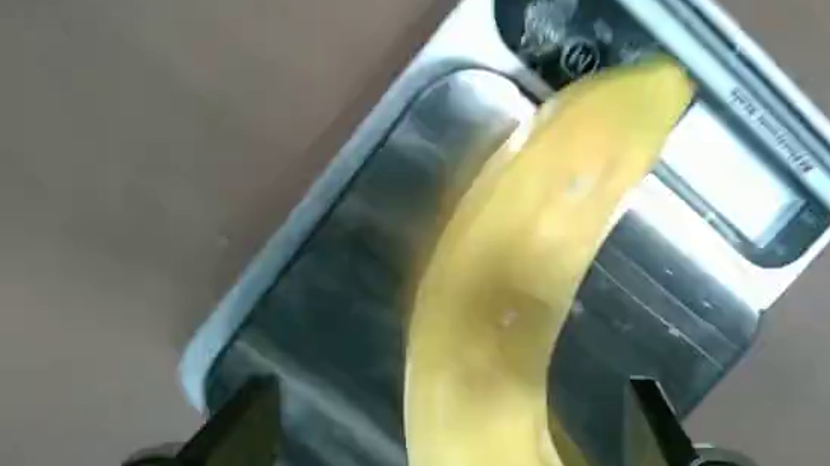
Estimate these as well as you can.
1. Sideways adjustment for the banana at x=508, y=326? In millimetres, please. Number only. Use signs: + is left.
-14
2. How much should the claw move across and up or down to aim at the scale at x=340, y=279? In millimetres, please. Number only. Positive means left and up.
(+38, +21)
3. Give the vertical distance between the gripper's pointing direction and the banana at x=508, y=326 in the hand-mounted camera view. In millimetres, please. Number only. Use signs: + is up.
+15
